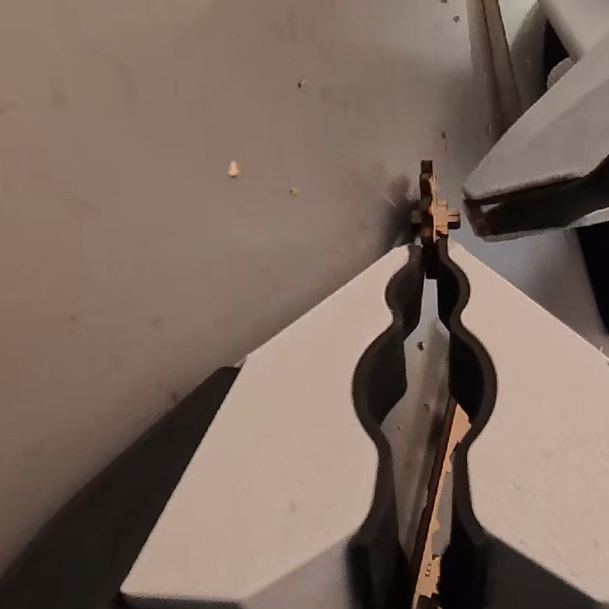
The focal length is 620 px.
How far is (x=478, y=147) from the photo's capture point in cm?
19.6

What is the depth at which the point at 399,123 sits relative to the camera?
159 mm

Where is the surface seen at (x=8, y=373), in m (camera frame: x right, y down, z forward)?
(-0.034, 0.009, 0.086)

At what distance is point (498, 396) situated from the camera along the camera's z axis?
0.281 feet

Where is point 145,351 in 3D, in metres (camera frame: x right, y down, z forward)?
(-0.022, 0.007, 0.101)

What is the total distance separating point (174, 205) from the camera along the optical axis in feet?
0.349

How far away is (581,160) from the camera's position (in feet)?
0.431

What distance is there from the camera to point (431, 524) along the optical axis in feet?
0.482

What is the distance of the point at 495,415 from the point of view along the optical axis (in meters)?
0.083

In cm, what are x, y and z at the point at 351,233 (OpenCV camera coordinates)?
(1.3, -1.6, 14.1)

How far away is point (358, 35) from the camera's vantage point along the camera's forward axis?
0.480 feet

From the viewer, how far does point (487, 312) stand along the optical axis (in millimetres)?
103
